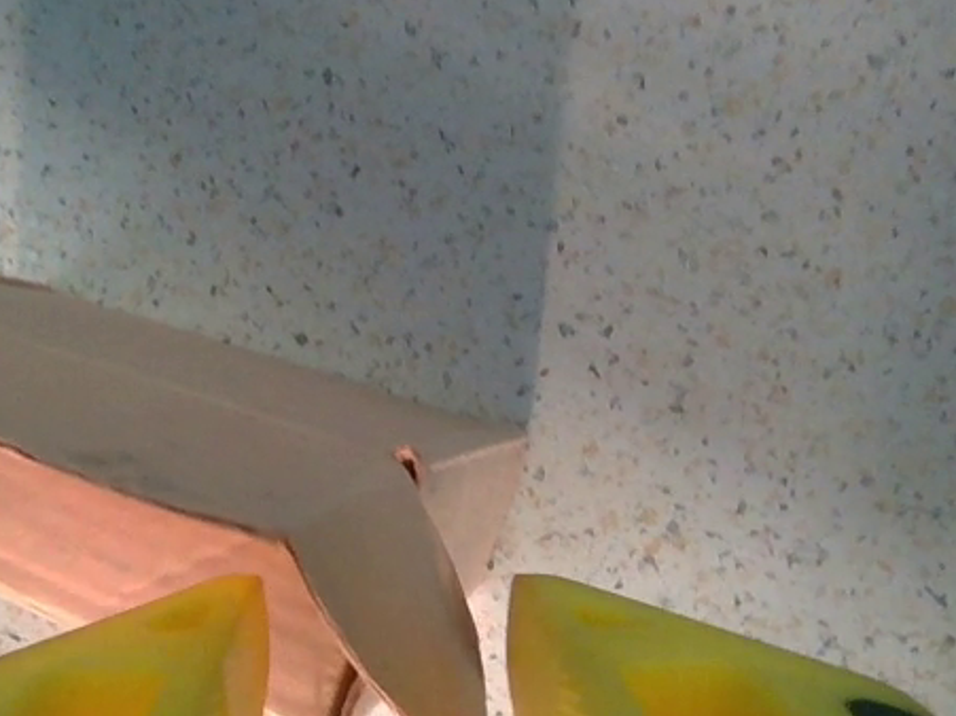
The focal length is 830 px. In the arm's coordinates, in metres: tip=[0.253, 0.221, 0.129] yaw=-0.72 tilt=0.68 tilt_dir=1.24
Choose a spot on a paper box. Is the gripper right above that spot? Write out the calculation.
Paper box: at (81, 458)
Spot straight below the gripper: (419, 594)
Offset right in the picture ≈ -0.038 m
Offset up in the picture ≈ 0.017 m
Picture right, in the arm's axes = (cos(yaw), sin(yaw)) = (cos(-0.72), sin(-0.72)) = (0.752, -0.659)
Picture up, in the arm's axes = (-sin(yaw), cos(yaw)) = (0.659, 0.752)
Move = offset right × picture right + offset up × picture up = -0.038 × (0.752, -0.659) + 0.017 × (0.659, 0.752) = (-0.017, 0.038) m
New position = tip + move = (0.253, 0.221) + (-0.017, 0.038) = (0.236, 0.259) m
Length of the move = √((-0.017)² + 0.038²) = 0.042 m
Lined up (within 0.02 m)? 0.042 ≥ 0.02, so no
